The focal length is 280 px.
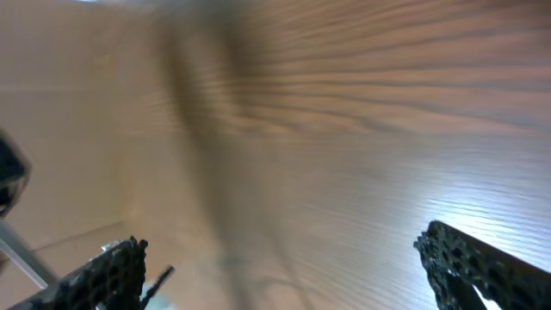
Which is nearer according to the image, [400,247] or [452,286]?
[452,286]

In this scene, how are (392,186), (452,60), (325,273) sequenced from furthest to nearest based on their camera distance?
(325,273) > (392,186) > (452,60)

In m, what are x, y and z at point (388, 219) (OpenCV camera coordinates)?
(0.095, 0.054, 0.228)

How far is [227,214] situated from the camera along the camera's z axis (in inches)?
16.46

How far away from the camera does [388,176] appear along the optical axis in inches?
8.71

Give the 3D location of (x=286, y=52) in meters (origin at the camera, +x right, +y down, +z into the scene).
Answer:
(0.013, -0.100, 0.276)

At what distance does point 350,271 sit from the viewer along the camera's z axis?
0.874 feet

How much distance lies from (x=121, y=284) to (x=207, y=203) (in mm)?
381

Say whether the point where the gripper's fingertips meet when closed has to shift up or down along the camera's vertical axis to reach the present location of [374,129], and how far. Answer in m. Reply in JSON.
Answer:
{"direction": "up", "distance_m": 0.054}

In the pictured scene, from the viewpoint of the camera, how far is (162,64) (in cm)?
49.1

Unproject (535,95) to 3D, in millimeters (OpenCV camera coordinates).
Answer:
(144, -32, 152)

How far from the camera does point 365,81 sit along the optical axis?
0.727ft

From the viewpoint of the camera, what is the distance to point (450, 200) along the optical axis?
7.53 inches

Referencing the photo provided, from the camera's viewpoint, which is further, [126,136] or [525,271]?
[126,136]

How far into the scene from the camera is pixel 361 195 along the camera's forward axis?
0.243 metres

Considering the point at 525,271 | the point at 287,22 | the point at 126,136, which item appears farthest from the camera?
the point at 126,136

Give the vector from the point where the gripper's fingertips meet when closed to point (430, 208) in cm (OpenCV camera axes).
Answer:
(11.5, 0.5, 10.7)

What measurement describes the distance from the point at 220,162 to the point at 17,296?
27.14 inches

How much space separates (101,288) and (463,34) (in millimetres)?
219

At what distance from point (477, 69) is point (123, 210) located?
0.884m

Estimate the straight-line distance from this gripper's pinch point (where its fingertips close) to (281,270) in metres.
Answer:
0.273

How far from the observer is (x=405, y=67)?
198mm

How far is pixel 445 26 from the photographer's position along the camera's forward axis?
176 millimetres

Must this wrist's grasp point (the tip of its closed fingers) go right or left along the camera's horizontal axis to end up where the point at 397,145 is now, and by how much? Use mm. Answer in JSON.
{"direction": "right", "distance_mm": 95}

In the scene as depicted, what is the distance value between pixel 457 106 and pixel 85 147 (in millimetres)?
837

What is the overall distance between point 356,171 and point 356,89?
0.070 meters

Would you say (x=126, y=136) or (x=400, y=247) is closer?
(x=400, y=247)
